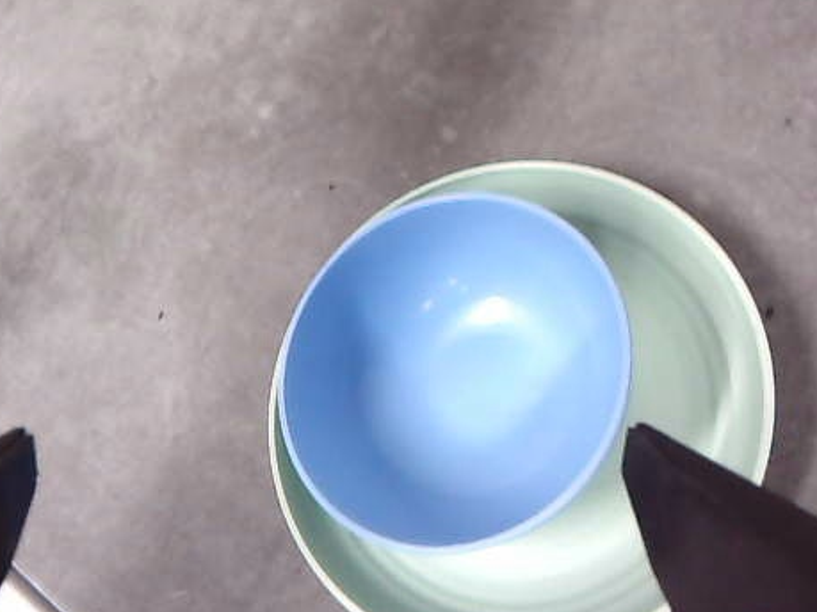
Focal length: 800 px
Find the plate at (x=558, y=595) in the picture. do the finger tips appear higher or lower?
Higher

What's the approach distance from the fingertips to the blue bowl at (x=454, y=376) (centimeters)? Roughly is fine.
Approximately 20 cm

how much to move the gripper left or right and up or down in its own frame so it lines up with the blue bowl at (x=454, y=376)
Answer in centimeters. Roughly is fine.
5 cm right / 10 cm down

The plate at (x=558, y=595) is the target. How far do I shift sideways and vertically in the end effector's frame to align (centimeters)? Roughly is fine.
8 cm right / 15 cm down

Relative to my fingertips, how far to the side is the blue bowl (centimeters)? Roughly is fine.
5 cm right

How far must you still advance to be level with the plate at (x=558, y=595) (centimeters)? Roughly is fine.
Approximately 13 cm

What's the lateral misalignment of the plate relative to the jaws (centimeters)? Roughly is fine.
8 cm right

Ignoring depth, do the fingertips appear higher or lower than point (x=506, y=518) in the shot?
Higher

